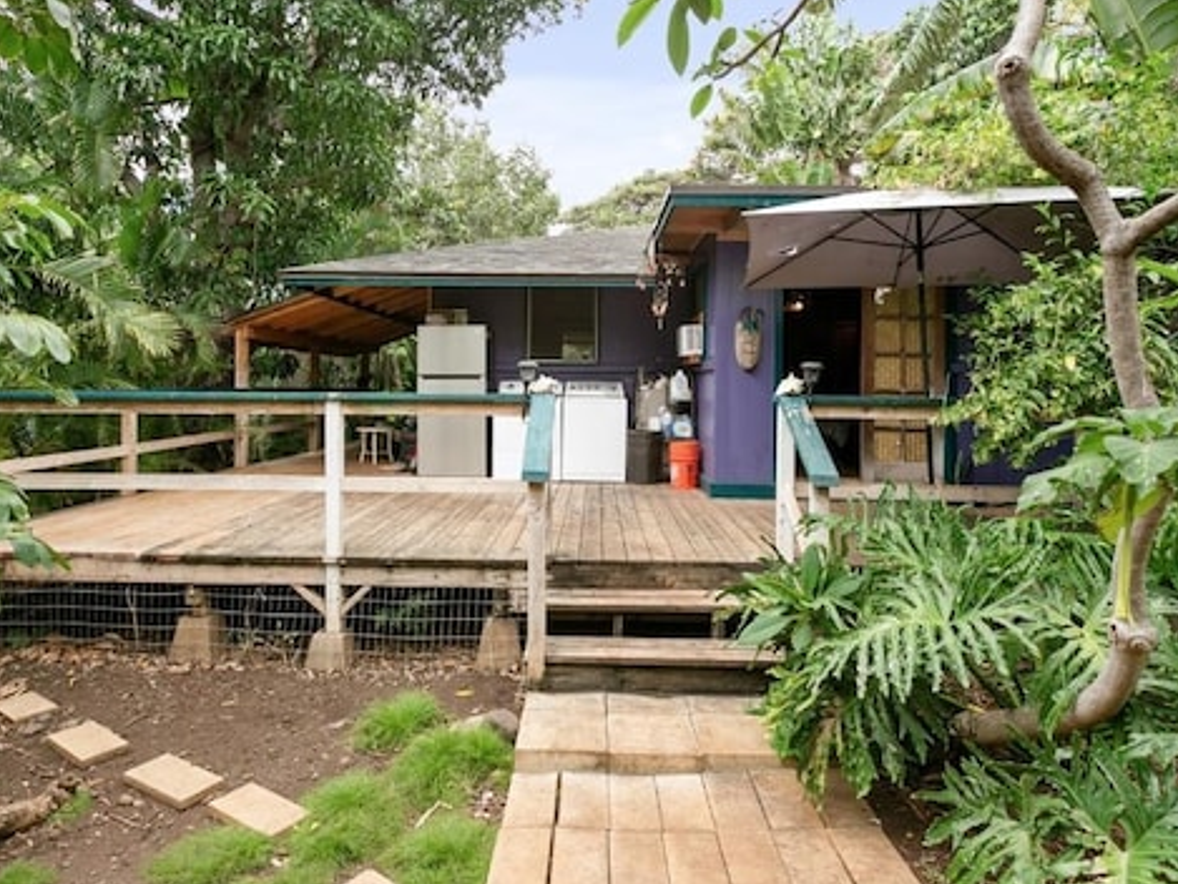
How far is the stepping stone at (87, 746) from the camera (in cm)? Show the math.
Endpoints: (46, 738), (128, 746)
True size ~ 38.7 cm
Apparent size = sqrt((128 - 46)**2 + (746 - 738)**2) = 82 px
Focal length ~ 710 px
Distance from the camera = focal length * true size / apparent size = 710 * 38.7 / 82 = 335.1 cm
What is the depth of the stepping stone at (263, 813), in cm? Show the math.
Endpoints: (207, 804), (306, 813)
True size ~ 40.3 cm
Apparent size = sqrt((306 - 207)**2 + (813 - 804)**2) = 99 px
Distance from the camera = focal length * true size / apparent size = 710 * 40.3 / 99 = 289.0 cm
